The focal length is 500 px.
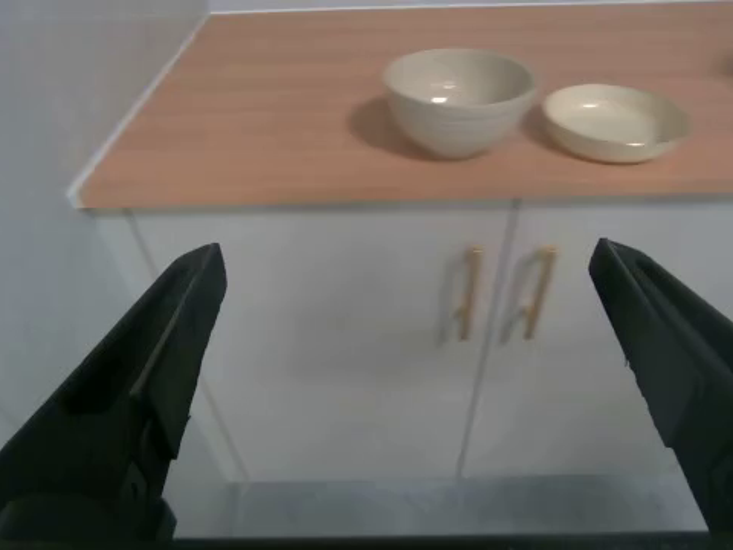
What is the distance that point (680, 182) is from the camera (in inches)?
18.31

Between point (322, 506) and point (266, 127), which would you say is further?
point (322, 506)

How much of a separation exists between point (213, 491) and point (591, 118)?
31.82 inches

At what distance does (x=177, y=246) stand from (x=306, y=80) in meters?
0.306

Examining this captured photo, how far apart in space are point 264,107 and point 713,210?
0.487m

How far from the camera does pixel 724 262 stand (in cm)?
49.7

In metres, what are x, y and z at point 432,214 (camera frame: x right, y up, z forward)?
(0.062, 0.056, 0.464)

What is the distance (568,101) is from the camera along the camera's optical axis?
56.2 cm

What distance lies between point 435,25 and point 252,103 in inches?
15.28

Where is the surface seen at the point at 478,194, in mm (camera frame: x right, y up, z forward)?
(103, 73, 452)

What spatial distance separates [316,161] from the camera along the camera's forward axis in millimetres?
489

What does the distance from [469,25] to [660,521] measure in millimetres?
987

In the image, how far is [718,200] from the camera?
0.458 m

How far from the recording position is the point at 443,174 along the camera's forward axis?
1.548 feet

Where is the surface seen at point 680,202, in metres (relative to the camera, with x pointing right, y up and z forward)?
(0.295, 0.068, 0.459)

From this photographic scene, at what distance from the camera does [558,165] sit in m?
0.481

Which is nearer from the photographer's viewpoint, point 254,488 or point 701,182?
point 701,182

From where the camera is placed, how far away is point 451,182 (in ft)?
1.512

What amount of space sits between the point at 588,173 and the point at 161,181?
408 mm

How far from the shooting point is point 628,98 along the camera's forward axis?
22.19 inches
